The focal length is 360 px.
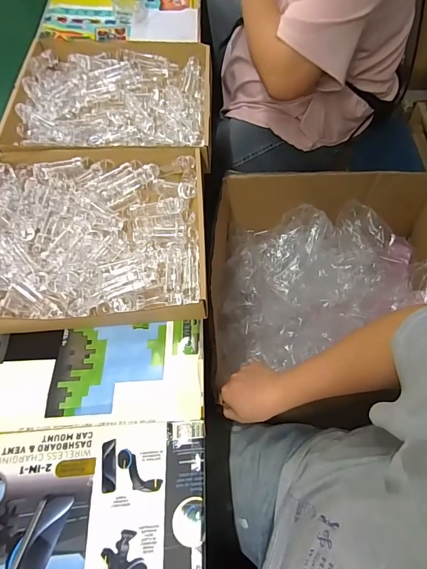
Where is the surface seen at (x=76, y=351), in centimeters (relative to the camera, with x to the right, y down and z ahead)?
(-16.7, 8.5, 48.0)

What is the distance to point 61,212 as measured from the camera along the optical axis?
526 millimetres

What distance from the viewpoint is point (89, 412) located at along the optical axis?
1.439 feet

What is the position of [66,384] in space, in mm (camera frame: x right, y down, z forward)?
(-171, 121, 458)

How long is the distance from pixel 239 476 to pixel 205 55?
0.731m

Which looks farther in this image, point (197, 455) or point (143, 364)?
point (143, 364)

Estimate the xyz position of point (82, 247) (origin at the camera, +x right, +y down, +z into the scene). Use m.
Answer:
(-0.165, -0.048, 0.499)

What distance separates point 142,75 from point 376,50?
18.37 inches

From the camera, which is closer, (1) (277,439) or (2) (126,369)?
(2) (126,369)

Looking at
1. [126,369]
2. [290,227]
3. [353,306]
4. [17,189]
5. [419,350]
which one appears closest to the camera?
[419,350]

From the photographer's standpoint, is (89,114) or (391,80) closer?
(89,114)

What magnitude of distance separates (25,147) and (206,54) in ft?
1.181

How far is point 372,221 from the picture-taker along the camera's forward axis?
797 millimetres

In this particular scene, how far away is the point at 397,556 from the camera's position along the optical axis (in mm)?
190

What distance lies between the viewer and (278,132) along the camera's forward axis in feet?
2.719

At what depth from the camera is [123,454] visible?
0.417m

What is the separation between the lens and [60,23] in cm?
83.4

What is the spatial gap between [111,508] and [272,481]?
0.728ft

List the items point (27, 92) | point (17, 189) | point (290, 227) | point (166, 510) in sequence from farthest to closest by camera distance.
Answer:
point (290, 227) → point (27, 92) → point (17, 189) → point (166, 510)

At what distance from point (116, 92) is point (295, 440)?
0.656 meters

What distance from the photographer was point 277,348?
0.796 metres

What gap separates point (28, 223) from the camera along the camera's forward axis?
0.523m

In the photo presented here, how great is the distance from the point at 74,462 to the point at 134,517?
0.293 ft
